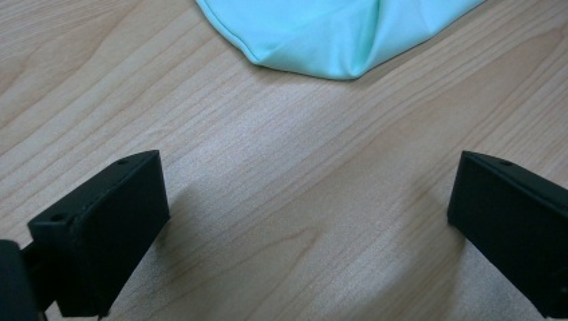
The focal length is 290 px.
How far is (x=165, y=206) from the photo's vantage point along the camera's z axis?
0.284ft

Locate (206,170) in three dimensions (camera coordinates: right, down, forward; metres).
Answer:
(-0.027, 0.003, 0.101)

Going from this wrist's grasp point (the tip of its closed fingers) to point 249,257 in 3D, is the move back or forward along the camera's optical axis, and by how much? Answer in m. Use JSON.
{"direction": "back", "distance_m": 0.022}

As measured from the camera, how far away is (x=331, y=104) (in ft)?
0.369

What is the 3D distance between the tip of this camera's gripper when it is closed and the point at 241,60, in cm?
5.3

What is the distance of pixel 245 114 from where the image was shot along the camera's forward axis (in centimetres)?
11.1

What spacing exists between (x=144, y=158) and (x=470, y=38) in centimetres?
14.0

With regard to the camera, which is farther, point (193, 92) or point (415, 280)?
point (193, 92)

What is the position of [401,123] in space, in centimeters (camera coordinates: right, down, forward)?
(4.4, -1.4, 10.9)

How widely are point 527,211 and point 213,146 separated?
0.090 meters

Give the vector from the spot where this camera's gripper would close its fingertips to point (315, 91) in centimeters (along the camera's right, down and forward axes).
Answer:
(0.2, -2.9, 0.3)

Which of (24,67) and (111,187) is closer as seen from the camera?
(111,187)

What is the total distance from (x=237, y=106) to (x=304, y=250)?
59 millimetres

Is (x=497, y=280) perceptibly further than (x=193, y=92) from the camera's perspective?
No

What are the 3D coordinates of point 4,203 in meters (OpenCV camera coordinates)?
(-0.093, 0.014, 0.096)

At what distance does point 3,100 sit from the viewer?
0.113 metres

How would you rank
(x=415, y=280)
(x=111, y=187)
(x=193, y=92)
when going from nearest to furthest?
(x=111, y=187) → (x=415, y=280) → (x=193, y=92)

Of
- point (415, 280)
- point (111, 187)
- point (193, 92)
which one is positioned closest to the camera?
point (111, 187)

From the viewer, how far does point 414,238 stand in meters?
0.092

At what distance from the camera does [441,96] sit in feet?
0.375

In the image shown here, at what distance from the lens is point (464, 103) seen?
11.3cm

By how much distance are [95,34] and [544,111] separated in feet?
0.619

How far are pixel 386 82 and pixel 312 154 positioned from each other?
45 mm

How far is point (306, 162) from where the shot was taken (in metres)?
0.103

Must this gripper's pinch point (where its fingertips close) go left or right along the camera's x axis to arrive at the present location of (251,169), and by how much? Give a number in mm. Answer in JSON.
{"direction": "left", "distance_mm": 21}

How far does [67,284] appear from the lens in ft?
0.178

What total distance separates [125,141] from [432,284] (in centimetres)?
11.3
